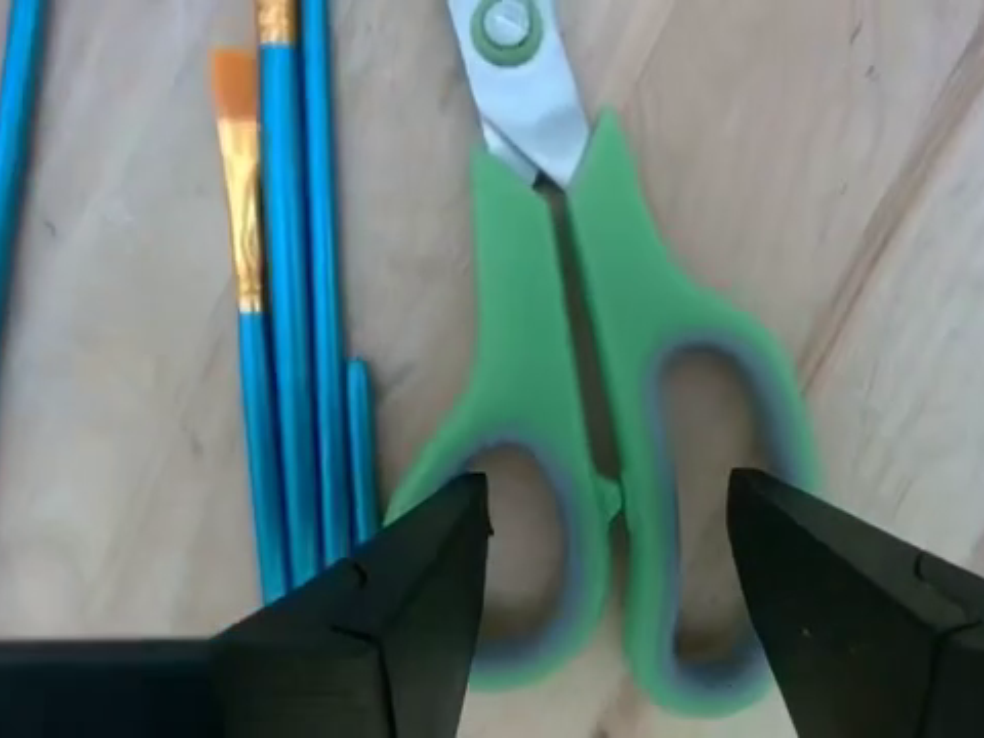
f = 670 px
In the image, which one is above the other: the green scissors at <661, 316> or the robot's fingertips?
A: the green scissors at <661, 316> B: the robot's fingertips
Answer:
A
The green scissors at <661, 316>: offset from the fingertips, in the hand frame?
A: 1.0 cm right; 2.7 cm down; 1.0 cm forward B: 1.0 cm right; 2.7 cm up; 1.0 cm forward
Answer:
B
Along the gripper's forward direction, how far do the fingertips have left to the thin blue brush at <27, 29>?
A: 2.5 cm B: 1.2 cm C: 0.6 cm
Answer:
A
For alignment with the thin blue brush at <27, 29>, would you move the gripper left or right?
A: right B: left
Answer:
B
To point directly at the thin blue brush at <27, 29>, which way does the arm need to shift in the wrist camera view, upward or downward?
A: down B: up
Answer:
B
